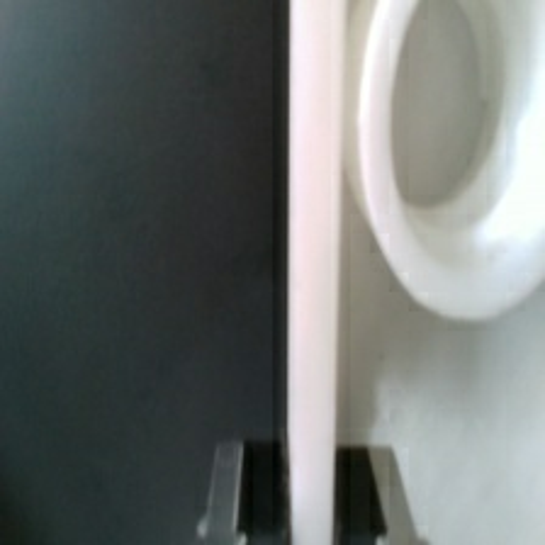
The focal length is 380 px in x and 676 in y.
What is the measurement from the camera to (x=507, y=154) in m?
0.070

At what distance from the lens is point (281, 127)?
0.095 meters

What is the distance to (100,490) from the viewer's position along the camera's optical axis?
0.391 ft

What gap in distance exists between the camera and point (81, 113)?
10.0cm

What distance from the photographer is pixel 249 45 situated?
0.094 meters

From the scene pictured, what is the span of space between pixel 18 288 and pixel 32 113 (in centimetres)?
2.9

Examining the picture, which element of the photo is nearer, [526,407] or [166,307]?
[526,407]

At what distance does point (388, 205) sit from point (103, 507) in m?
0.104

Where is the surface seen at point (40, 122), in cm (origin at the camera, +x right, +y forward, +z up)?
(-6.2, 10.2, 2.2)

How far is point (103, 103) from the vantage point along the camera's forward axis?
0.099 meters

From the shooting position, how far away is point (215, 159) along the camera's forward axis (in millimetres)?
99

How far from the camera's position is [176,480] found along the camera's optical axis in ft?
0.380

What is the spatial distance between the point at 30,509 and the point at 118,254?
0.197 ft

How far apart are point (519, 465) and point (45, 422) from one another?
128mm

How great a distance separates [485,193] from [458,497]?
40 mm

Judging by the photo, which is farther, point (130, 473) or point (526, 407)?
point (130, 473)

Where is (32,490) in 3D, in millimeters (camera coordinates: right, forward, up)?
(-77, 121, -39)

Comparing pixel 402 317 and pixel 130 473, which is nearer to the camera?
pixel 402 317

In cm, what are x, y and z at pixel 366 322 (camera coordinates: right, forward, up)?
(1.9, 8.2, -0.7)

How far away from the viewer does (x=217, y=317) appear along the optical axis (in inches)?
4.17

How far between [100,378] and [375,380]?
79 millimetres
